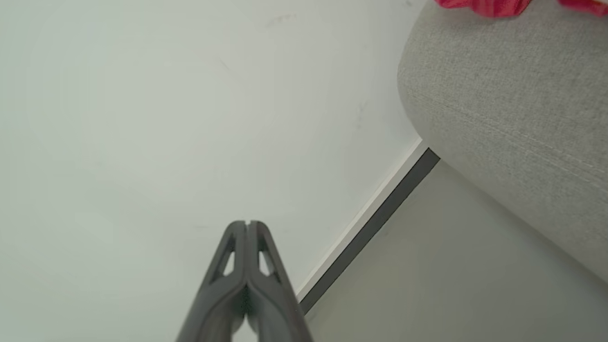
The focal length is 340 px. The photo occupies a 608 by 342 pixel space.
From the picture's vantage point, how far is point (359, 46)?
0.630m

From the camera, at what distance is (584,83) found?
0.208m

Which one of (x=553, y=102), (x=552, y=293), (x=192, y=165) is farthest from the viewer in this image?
(x=192, y=165)

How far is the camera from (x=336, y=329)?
2.556 ft

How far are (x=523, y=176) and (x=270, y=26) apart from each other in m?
0.457

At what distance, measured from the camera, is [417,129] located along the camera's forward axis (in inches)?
16.62

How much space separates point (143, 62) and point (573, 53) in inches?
21.83

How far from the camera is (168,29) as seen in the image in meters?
0.547

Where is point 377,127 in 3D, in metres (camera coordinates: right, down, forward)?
(0.140, -0.084, 0.703)

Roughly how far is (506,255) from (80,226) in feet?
2.598

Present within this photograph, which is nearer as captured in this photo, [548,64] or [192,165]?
[548,64]

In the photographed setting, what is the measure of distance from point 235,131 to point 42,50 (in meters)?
0.345

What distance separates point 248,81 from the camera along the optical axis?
609mm

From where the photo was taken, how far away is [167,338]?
82.4 centimetres

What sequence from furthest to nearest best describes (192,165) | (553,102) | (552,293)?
(192,165)
(552,293)
(553,102)

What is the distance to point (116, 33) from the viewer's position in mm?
531

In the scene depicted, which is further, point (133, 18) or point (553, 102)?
point (133, 18)

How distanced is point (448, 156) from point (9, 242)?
0.838 m

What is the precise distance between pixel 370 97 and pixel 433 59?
0.330 m

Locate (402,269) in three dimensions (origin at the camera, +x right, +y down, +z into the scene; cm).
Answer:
(20.1, 20.4, 71.1)

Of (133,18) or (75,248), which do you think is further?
(75,248)

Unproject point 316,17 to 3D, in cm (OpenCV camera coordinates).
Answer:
(1.7, -25.1, 59.4)

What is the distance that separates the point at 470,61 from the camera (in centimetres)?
29.7
